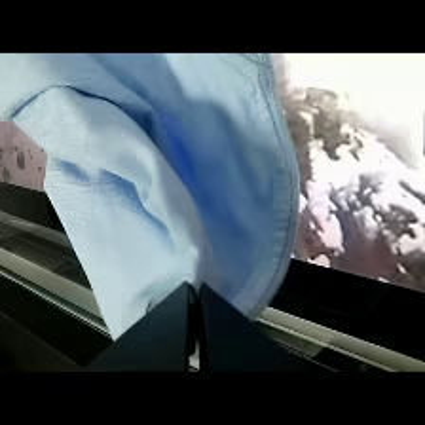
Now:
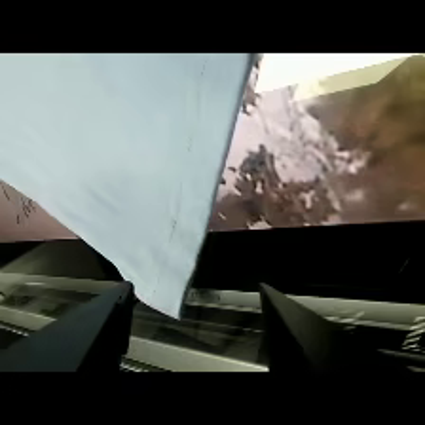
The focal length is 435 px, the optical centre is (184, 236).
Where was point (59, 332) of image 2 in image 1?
on the gripper
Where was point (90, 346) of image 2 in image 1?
on the gripper
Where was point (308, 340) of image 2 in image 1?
on the gripper
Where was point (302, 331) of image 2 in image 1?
on the gripper
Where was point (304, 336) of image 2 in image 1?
on the gripper
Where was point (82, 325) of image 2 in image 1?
on the gripper
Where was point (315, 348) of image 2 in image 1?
on the gripper
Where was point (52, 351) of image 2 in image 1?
on the gripper
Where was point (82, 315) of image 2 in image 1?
on the gripper
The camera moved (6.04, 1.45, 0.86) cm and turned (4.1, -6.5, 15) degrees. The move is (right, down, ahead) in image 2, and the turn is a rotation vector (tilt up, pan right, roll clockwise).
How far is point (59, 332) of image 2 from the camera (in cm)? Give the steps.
Match in image 1: it moves with the camera, so can't triangulate
Estimated depth ≈ 11.7 cm
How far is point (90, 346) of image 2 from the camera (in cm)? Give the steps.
Match in image 1: it moves with the camera, so can't triangulate
Estimated depth ≈ 11.9 cm
